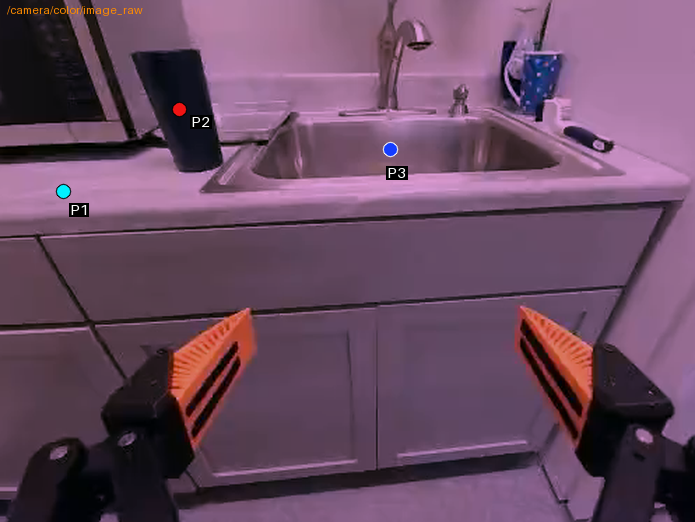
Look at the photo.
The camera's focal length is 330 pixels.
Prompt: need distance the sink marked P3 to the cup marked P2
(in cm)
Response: It comes to 51.7 cm.

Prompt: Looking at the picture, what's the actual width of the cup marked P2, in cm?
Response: About 8.1 cm.

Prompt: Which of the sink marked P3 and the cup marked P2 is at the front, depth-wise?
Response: The cup is the nearer one.

